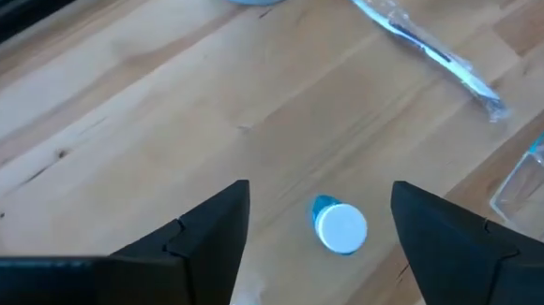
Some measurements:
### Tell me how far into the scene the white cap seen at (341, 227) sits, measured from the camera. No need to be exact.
About 14 centimetres from the camera.

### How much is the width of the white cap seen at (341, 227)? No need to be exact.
Probably around 2 centimetres.

